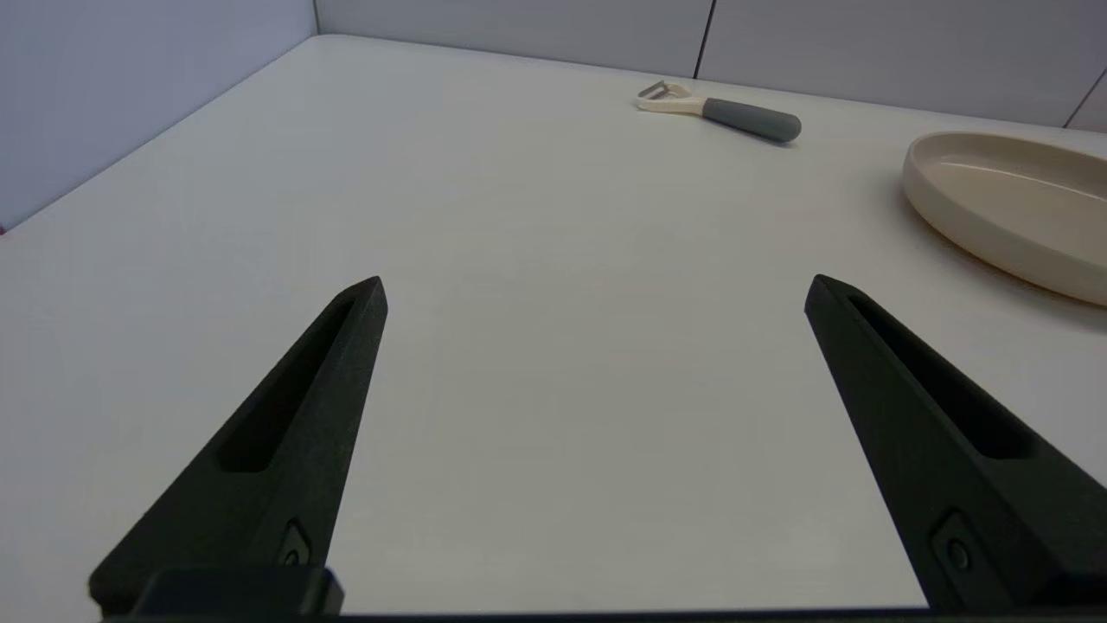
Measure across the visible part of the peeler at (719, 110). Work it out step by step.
Physical size: about 15.0 cm
Edge pixels: (640, 91), (800, 130)
Apparent size = sqrt((800 - 640)^2 + (130 - 91)^2) = 165 px
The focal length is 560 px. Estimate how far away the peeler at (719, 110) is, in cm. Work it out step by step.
Depth = focal length * physical size / apparent size = 560 * 15.0 / 165 = 50.9 cm
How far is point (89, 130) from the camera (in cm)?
32.8
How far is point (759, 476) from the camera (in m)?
0.219
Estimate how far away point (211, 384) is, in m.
0.227
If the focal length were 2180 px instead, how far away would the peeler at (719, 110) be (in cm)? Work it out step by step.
Depth = focal length * physical size / apparent size = 2180 * 15.0 / 165 = 198.2 cm
